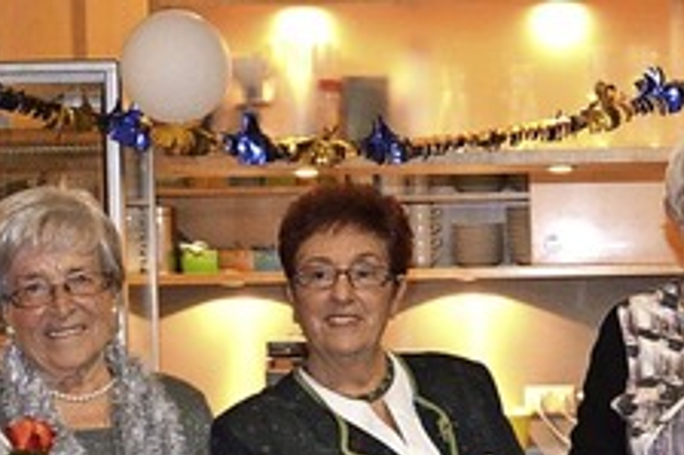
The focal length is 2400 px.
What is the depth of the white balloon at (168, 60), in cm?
642.6
